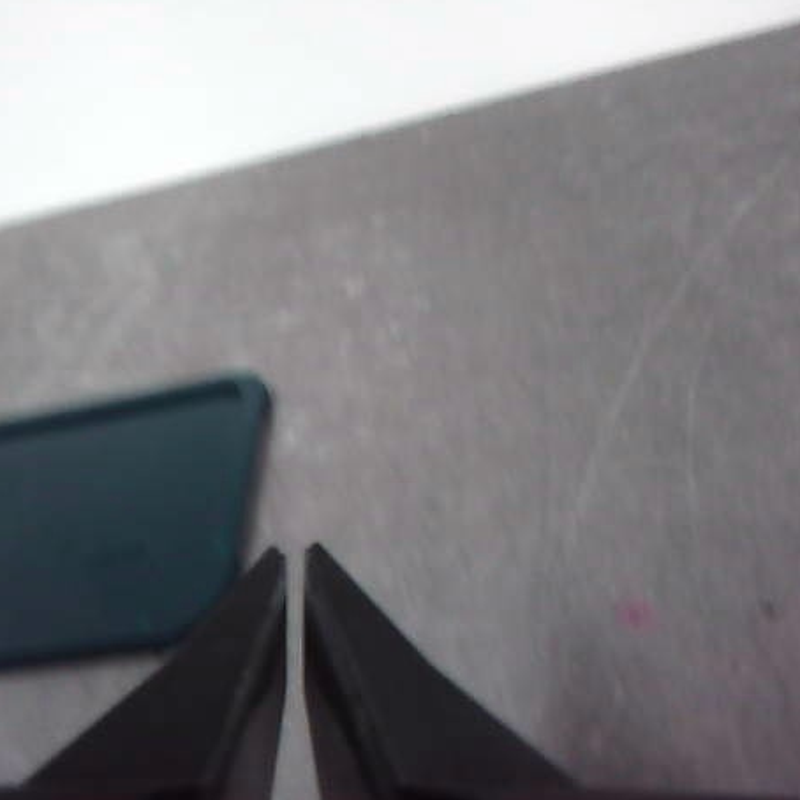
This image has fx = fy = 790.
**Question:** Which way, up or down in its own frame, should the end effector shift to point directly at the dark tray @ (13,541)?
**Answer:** The gripper should go down.

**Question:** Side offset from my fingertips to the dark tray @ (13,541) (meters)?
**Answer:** 0.124 meters left or so.

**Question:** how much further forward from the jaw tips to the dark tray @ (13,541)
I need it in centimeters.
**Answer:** 20.0 centimeters.

